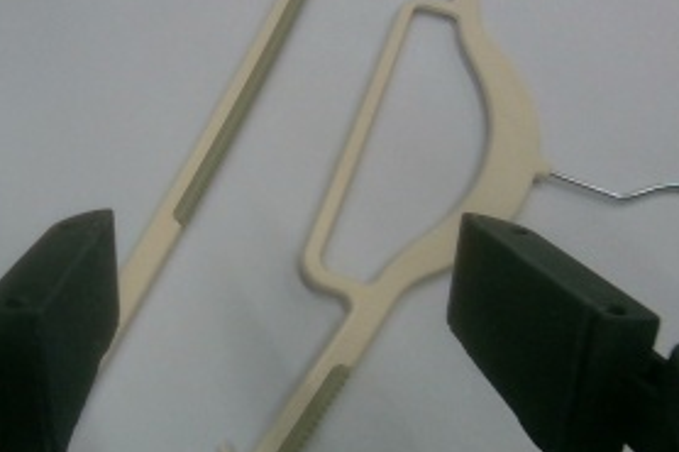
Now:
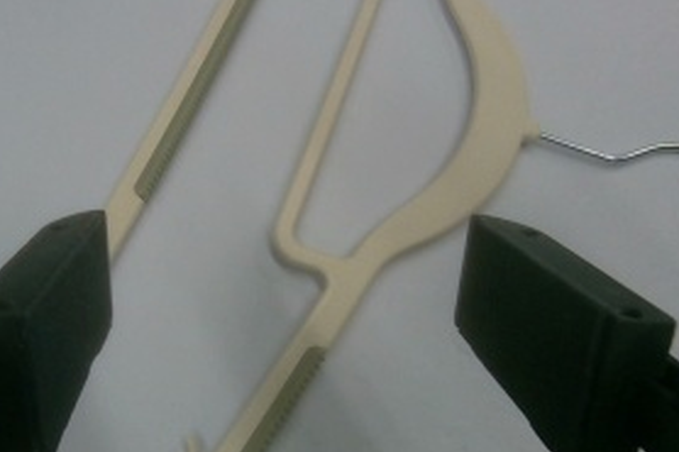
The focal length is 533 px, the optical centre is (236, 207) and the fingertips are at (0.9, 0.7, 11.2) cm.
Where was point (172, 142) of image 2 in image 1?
[208, 172]
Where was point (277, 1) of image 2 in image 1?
[305, 42]
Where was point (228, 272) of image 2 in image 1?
[259, 294]
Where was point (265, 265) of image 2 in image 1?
[293, 288]
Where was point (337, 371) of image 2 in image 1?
[361, 388]
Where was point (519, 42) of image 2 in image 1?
[531, 86]
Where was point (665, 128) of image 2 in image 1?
[671, 172]
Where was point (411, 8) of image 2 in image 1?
[430, 51]
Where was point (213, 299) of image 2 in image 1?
[245, 319]
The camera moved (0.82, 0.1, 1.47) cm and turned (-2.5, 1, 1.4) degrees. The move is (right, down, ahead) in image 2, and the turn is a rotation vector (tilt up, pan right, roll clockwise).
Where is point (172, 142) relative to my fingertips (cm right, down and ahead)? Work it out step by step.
In image 1: (208, 172)
Lens distortion: small
Corrected for the turn = (208, 172) rotated by (2.5, -1, -1.4) degrees = (197, 149)
Parallax in x = 197 - 172 = 25 px
Pixels from centre = 197 - 236 = -39 px
Depth = (focal length * move right - pixels from centre * move ahead) / parallax = (533 * 0.82 - (-39) * 1.47) / 25 = (437.06 - (-57.33)) / 25 = 494.39 / 25 = 19.8 cm
Right of the camera = (x - centre x) * depth / focal length = (172 - 236) * 19.8 / 533 = -2.4 cm
Down from the camera = (y - centre y) * depth / focal length = (142 - 207) * 19.8 / 533 = -2.4 cm
Offset = (right, down, depth) - fingertips = (-2.4, -2.4, 19.8) - (0.9, 0.7, 11.2) = (-3.3, -3.1, 8.6) cm
If I closed now, would that point be between the fingertips? no
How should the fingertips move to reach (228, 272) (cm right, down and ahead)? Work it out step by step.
In image 1: (259, 294)
Lens distortion: small
Corrected for the turn = (259, 294) rotated by (2.5, -1, -1.4) degrees = (251, 270)
Parallax in x = 251 - 228 = 23 px
Pixels from centre = 251 - 236 = 15 px
Depth = (focal length * move right - pixels from centre * move ahead) / parallax = (533 * 0.82 - 15 * 1.47) / 23 = (437.06 - 22.05) / 23 = 415.01 / 23 = 18.0 cm
Right of the camera = (x - centre x) * depth / focal length = (228 - 236) * 18.0 / 533 = -0.3 cm
Down from the camera = (y - centre y) * depth / focal length = (272 - 207) * 18.0 / 533 = 2.2 cm
Offset = (right, down, depth) - fingertips = (-0.3, 2.2, 18.0) - (0.9, 0.7, 11.2) = (-1.2, 1.5, 6.8) cm
If I closed now, would that point be between the fingertips? no
